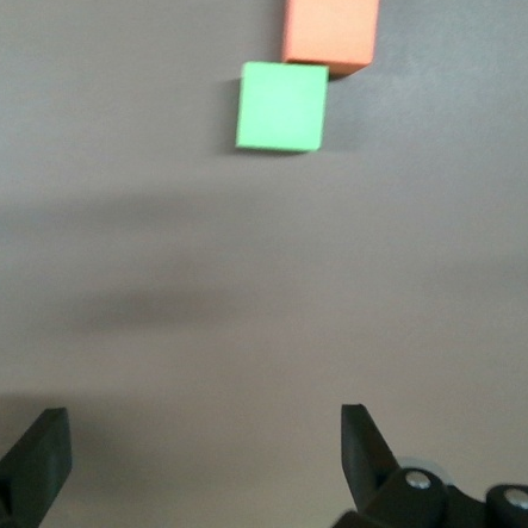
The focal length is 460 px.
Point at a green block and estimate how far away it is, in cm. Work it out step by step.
Location: (281, 106)
Edges: (239, 103), (325, 110)
Apparent size = √((325 - 239)² + (110 - 103)²) = 86 px
Physical size ≈ 6.4 cm
Distance = focal length × physical size / apparent size = 460 × 6.4 / 86 = 34.2 cm
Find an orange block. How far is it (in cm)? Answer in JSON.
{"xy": [333, 16], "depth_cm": 32.7}
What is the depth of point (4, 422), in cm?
48.1
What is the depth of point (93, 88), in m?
0.401
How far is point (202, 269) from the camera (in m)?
0.435
